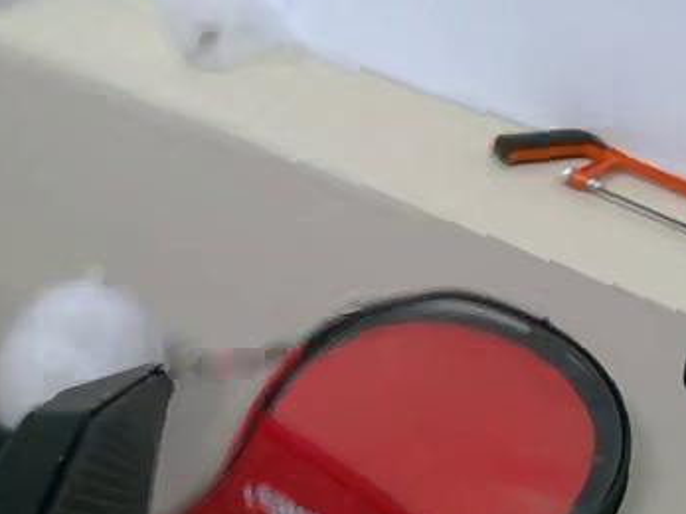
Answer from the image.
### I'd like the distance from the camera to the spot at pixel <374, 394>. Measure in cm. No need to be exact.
37cm

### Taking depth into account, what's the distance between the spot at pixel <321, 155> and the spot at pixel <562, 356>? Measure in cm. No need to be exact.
29cm

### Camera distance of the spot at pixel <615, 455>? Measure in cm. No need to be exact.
35cm

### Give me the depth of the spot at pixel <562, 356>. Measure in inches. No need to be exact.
16in

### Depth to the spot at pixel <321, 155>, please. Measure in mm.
624mm

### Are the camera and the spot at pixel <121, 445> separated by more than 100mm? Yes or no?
no

